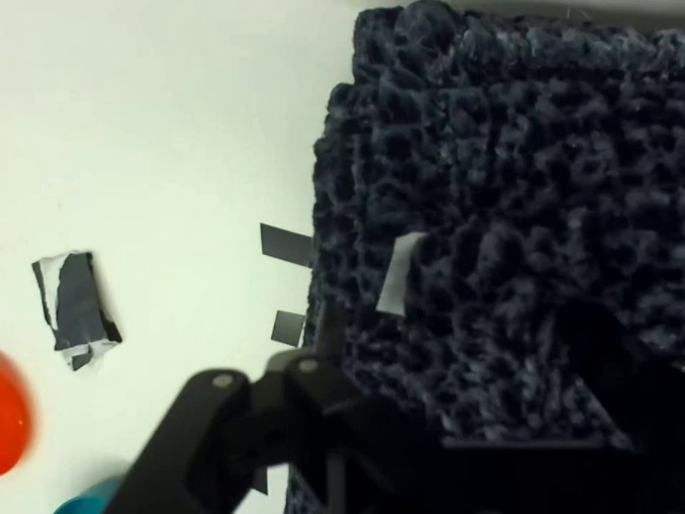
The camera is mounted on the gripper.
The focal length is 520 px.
<question>distance from camera to point (x=48, y=487)? No need to be exact.</question>
<answer>Approx. 40 centimeters.</answer>
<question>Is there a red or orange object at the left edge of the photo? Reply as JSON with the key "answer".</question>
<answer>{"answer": "yes"}</answer>
<question>Point (x=649, y=200) vs the point located at (x=399, y=275): is the first one farther from the camera? (yes/no)</question>
<answer>No.</answer>
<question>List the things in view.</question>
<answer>dark fuzzy cloth, grey and white scraps, red-orange object, teal object, black gripper</answer>
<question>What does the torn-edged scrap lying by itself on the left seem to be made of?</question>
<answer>It seems to be made of paper or thin tape.</answer>
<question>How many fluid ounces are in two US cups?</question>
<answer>There are 16 US fluid ounces in two US cups.</answer>
<question>Depth reading at point (x=248, y=118)? No need to be exact.</question>
<answer>Approx. 31 centimeters.</answer>
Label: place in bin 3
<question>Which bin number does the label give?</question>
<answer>bin 3</answer>
<question>More than 7 centimeters between the camera and point (x=225, y=372)? (yes/no)</question>
<answer>Yes.</answer>
